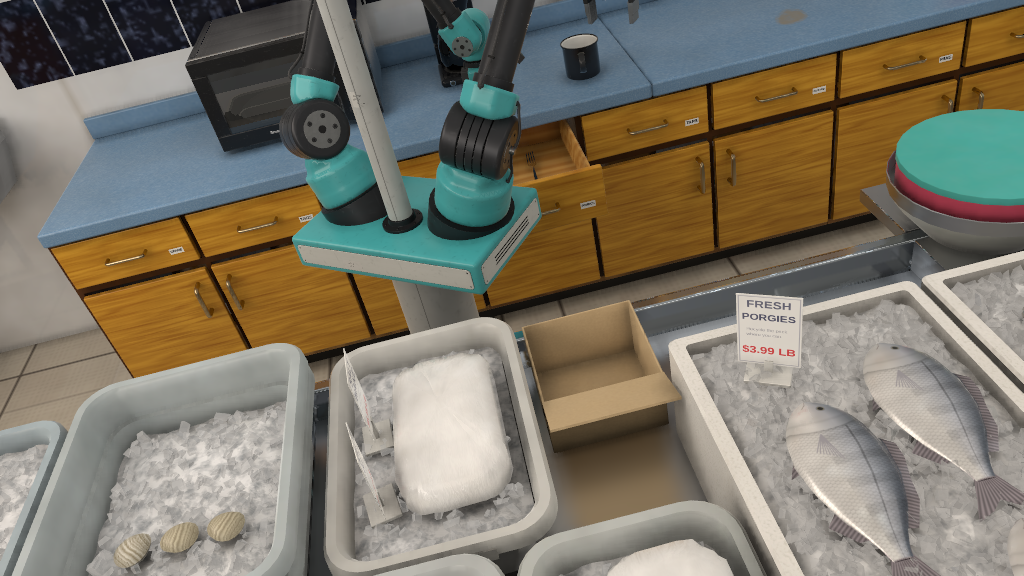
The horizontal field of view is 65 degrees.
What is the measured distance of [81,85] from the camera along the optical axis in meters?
2.633

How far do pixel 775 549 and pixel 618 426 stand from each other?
0.445 m

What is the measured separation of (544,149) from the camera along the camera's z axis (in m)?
2.458

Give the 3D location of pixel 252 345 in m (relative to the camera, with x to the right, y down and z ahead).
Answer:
(-0.825, 0.183, 2.571)

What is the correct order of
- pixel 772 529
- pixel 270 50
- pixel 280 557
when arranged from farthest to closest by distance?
pixel 270 50
pixel 280 557
pixel 772 529

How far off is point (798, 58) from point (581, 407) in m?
1.505

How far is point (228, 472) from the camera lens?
1304 millimetres

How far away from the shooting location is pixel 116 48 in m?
2.582

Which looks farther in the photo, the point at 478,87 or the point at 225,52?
the point at 225,52

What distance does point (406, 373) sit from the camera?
1324 millimetres

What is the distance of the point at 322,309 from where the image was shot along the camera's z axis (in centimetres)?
253.3

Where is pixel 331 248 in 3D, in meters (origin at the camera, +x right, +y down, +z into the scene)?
(-0.388, -0.085, 1.740)

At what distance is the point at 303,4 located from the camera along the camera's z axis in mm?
2486

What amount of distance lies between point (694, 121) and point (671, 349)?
1.314 m

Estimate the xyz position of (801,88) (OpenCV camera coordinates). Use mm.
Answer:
(842, -580, 2352)

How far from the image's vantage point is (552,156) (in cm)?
241.3

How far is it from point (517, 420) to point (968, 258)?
861 mm

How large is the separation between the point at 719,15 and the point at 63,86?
6.960ft

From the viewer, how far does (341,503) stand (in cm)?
117.3

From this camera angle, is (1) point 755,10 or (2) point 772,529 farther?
(1) point 755,10

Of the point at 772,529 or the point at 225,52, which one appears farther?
the point at 225,52

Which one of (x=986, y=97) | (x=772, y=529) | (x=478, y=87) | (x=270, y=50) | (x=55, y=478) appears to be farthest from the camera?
(x=986, y=97)

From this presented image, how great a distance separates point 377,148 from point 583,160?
2.336 feet
